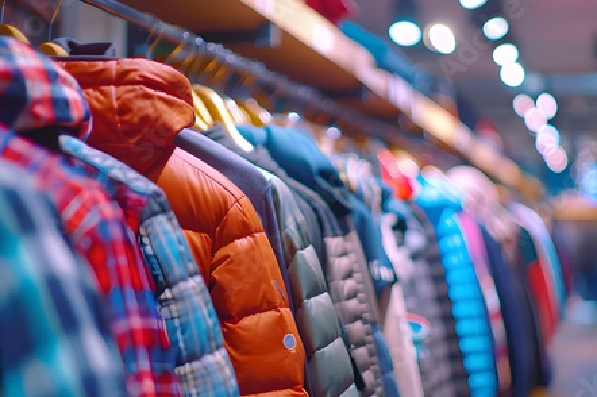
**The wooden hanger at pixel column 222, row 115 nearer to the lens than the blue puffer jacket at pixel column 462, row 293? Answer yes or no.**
Yes

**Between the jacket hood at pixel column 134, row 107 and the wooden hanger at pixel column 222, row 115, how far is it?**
A string stretched from the wooden hanger at pixel column 222, row 115 to the jacket hood at pixel column 134, row 107 would measure 0.53 meters.

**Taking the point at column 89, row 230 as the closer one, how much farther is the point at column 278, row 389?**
The point at column 278, row 389 is more remote from the camera than the point at column 89, row 230 by 0.42 meters.

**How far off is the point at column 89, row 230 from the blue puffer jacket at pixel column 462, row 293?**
Between the blue puffer jacket at pixel column 462, row 293 and the point at column 89, row 230, the distance is 1.98 meters.

